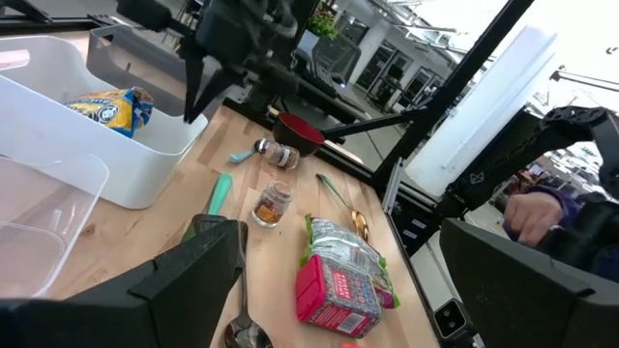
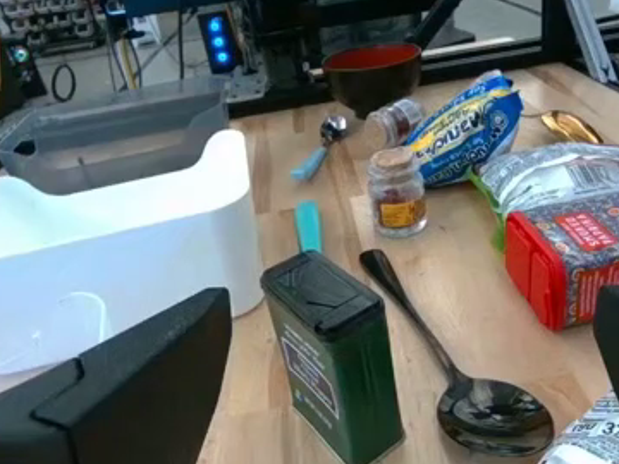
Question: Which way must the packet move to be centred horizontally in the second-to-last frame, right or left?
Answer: right

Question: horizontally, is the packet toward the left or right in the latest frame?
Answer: right

